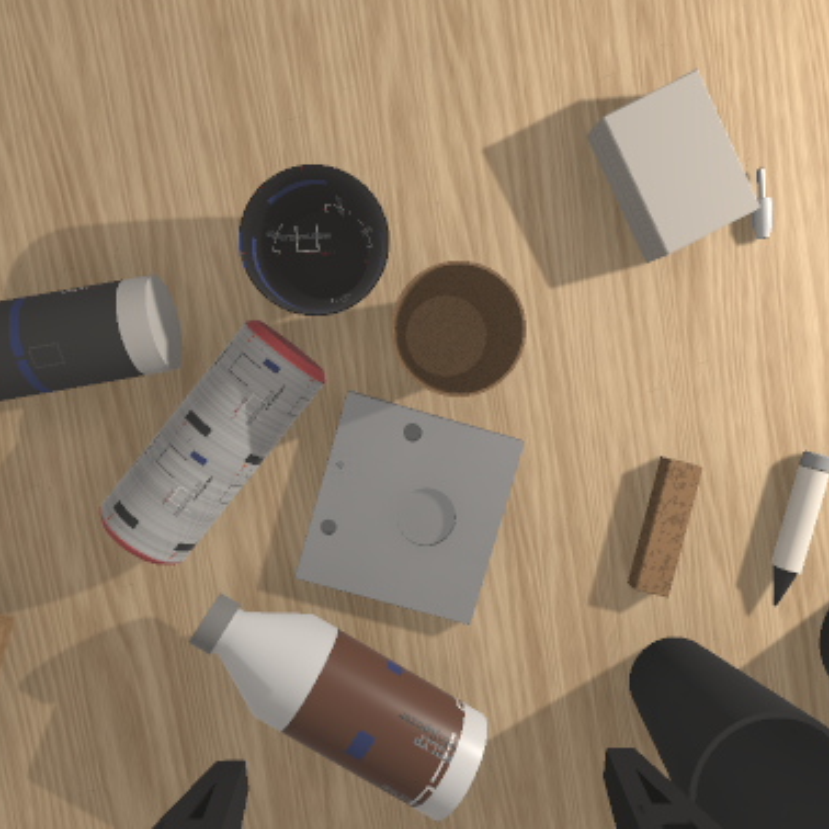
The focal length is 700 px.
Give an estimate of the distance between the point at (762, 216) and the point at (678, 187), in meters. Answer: Approx. 0.065 meters
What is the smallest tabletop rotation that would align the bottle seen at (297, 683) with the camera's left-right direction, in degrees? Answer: Approx. 32 deg
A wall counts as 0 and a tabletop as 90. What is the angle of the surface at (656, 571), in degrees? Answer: Approx. 90 deg
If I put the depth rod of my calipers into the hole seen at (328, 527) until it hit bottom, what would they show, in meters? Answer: Approx. 0.007 meters
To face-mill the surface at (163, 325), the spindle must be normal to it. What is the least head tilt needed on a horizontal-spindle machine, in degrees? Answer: Approx. 0 deg
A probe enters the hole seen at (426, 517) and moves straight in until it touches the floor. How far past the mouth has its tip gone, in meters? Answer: Approx. 0.004 meters
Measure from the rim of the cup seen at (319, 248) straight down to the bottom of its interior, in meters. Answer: Approx. 0.048 meters
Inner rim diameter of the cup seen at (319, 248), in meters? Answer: Approx. 0.073 meters
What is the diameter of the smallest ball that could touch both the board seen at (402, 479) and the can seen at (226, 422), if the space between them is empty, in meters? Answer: Approx. 0.015 meters
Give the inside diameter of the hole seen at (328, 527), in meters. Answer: Approx. 0.009 meters
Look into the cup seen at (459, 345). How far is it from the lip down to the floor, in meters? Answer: Approx. 0.078 meters
